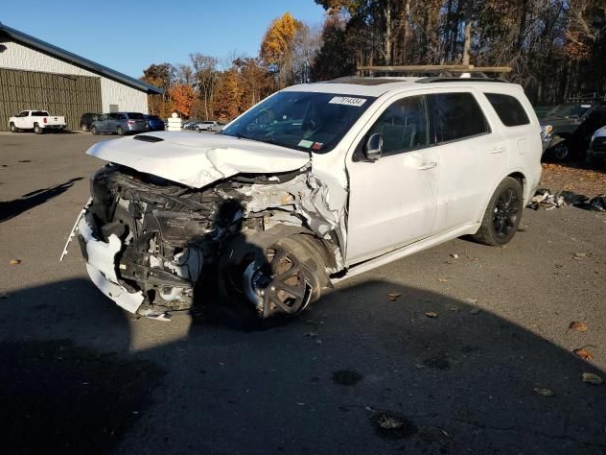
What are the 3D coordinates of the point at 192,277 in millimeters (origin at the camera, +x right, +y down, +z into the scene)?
(-794, 361, 3560)

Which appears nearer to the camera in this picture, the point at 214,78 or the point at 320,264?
the point at 320,264

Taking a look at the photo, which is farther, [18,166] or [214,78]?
[214,78]

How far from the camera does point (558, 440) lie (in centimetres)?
262

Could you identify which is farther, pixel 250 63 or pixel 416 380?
pixel 250 63

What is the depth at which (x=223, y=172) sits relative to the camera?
139 inches

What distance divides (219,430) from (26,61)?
41443 millimetres

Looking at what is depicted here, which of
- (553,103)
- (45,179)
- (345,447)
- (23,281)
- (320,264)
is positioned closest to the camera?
(345,447)

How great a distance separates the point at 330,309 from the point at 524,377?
5.23 feet

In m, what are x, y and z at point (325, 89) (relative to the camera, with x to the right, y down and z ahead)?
(0.23, -1.38, 4.96)

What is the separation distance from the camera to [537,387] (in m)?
3.12

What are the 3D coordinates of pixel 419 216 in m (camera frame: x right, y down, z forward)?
(1.09, -0.10, 4.63)

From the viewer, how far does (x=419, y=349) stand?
3.58 metres

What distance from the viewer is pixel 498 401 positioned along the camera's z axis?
296 cm

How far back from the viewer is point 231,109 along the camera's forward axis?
67.7 meters

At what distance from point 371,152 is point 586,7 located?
27.6 meters

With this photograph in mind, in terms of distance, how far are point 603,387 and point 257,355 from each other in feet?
7.31

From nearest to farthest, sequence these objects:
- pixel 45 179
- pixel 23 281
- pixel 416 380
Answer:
pixel 416 380 → pixel 23 281 → pixel 45 179

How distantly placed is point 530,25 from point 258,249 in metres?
29.1

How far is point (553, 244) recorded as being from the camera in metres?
6.38

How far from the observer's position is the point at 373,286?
15.7ft

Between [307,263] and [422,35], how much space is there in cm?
3191

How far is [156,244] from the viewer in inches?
143
